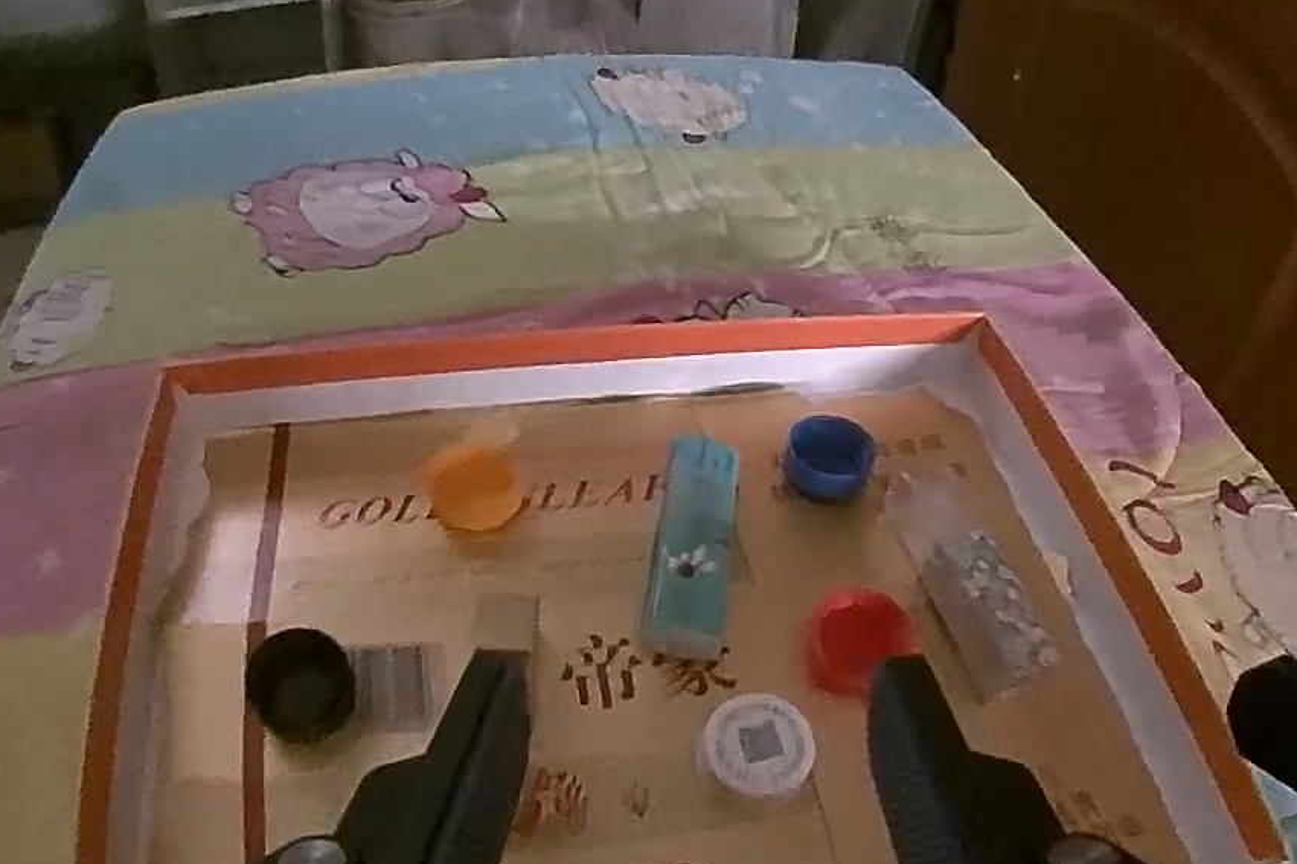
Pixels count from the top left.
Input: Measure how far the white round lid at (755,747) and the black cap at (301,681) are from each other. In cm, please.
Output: 12.0 centimetres
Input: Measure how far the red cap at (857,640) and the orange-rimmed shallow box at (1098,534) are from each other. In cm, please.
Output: 9.2 centimetres
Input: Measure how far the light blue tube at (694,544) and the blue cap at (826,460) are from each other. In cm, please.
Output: 6.3 centimetres
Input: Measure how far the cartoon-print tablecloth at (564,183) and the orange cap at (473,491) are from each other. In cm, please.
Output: 21.6 centimetres
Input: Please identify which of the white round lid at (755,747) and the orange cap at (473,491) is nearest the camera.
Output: the white round lid
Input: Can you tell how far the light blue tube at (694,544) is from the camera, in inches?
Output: 10.7 inches
